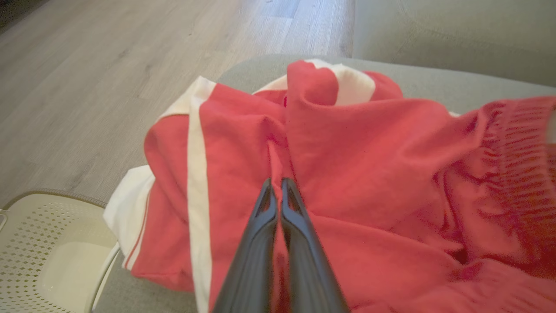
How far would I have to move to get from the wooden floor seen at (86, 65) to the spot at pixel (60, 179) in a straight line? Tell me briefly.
54.2 centimetres or so.
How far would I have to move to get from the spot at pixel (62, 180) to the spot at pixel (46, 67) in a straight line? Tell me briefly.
65.4 centimetres or so.
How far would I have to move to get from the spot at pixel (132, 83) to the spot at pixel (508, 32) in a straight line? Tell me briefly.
105.9 centimetres or so.
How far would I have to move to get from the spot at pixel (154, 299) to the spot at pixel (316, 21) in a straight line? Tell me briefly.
111.9 centimetres or so.
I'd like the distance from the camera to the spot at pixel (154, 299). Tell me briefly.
Roughly 13.8 centimetres.
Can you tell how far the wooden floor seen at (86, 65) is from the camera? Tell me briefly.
Approximately 86.0 centimetres.
